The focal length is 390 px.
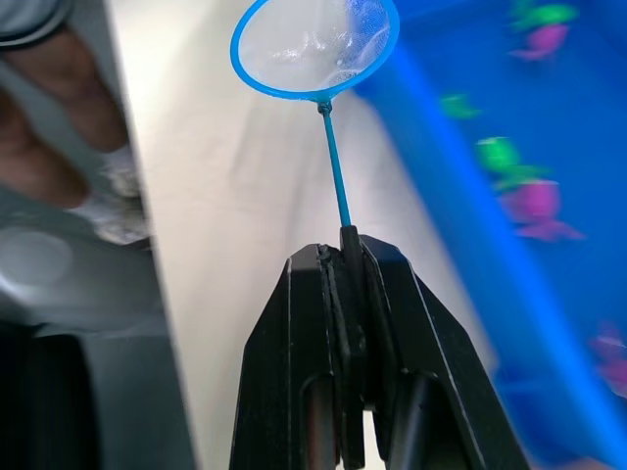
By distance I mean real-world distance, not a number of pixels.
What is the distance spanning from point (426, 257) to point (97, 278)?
314 mm

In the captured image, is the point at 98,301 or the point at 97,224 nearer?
the point at 98,301

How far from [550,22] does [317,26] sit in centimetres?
18.7

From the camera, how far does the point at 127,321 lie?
0.407 meters

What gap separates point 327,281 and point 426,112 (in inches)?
5.76

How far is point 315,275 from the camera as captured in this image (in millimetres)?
73

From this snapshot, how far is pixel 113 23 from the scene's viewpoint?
387 mm

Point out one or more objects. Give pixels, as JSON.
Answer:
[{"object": "net", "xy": [316, 46]}]

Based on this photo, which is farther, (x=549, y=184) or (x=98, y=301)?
(x=98, y=301)

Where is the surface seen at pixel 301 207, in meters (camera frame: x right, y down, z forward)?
(-0.007, -0.017, 0.264)

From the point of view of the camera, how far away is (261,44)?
18.8 cm

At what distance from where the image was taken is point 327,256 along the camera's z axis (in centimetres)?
8.2

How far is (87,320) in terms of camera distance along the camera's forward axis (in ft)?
1.211

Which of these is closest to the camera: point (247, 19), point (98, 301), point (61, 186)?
point (247, 19)

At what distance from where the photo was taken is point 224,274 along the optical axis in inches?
9.80

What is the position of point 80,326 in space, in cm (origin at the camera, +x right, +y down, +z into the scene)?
(-22.2, 9.1, 36.8)

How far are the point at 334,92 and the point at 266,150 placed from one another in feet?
0.430

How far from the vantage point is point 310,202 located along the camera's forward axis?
26.5 centimetres
